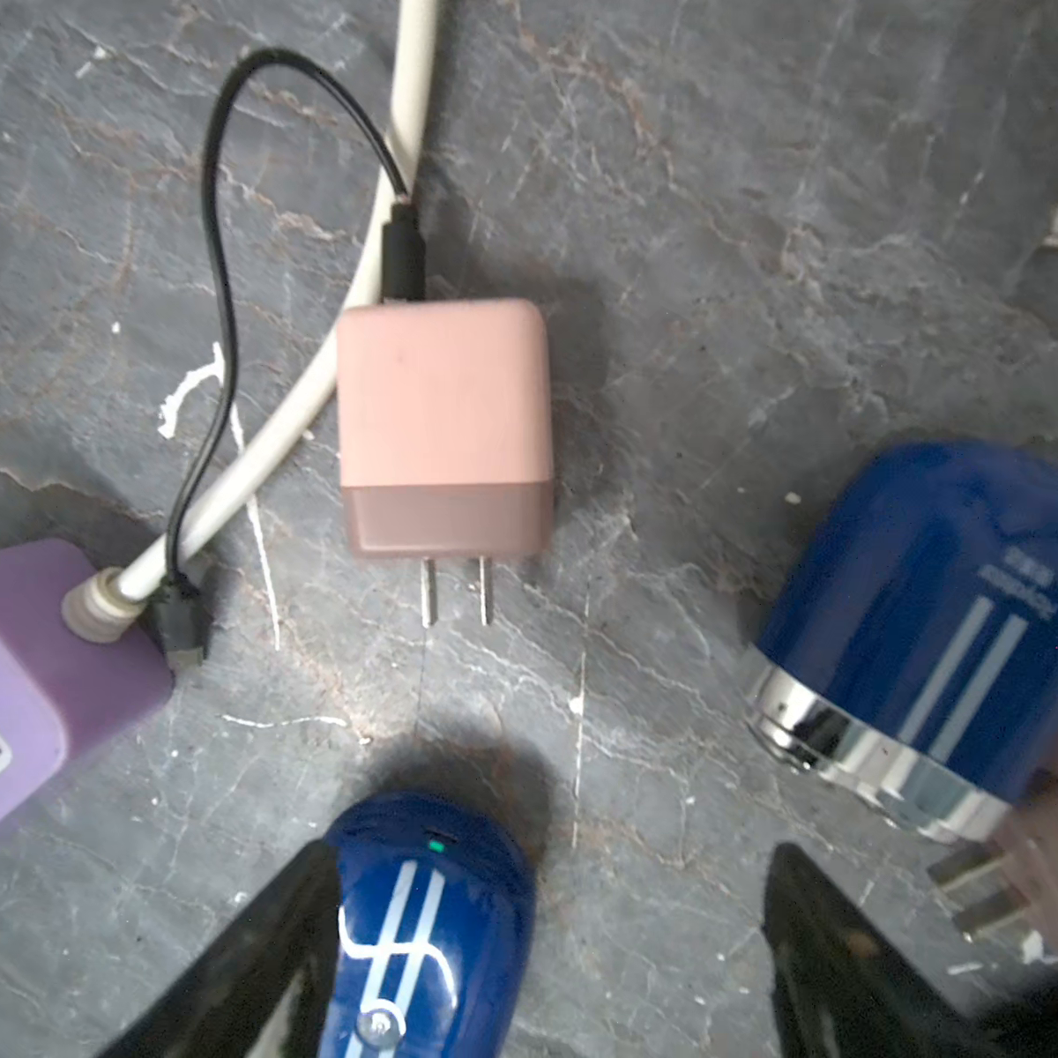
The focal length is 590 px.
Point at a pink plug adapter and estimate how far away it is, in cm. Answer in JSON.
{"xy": [440, 365], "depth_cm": 11.1}
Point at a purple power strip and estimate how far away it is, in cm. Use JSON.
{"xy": [57, 692], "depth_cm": 12.3}
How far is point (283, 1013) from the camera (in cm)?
6.8
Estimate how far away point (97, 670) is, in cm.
13.3
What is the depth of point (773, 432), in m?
0.133
